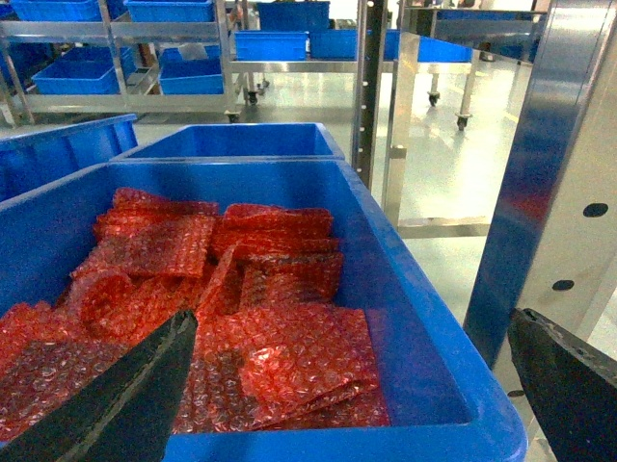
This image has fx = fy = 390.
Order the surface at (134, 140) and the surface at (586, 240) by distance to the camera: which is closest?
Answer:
surface at (586, 240)
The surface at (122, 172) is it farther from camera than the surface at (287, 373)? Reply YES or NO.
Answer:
YES.
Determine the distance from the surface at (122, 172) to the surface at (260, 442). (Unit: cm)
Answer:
50.1
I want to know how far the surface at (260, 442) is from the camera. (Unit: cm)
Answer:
12.1
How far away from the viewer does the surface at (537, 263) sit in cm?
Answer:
21.8
